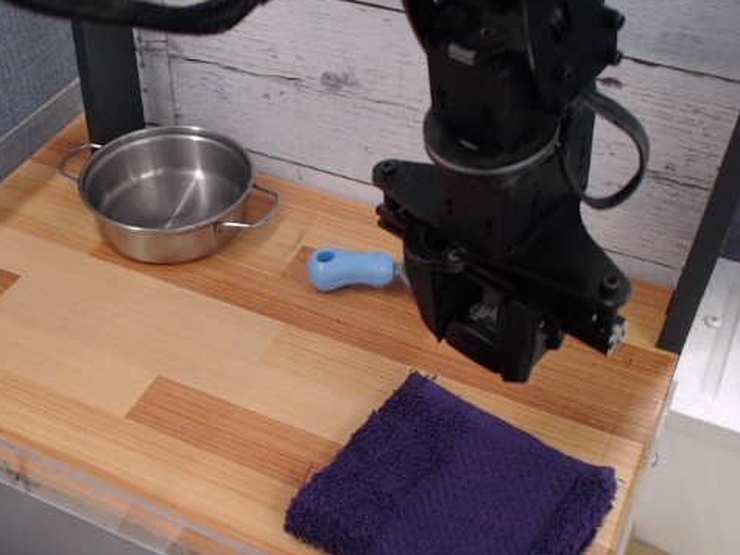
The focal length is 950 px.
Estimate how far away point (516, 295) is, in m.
0.321
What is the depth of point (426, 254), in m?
0.338
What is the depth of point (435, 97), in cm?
27.4
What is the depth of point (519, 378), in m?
0.349
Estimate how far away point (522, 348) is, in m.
0.330
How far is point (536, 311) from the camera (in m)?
0.312
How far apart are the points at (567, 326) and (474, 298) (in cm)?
6.5
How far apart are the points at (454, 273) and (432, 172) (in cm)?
4.2
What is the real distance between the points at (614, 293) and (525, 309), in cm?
3.1
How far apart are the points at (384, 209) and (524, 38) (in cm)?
11.3
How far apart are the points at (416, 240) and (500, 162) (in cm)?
7.1
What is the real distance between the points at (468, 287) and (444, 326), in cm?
1.8
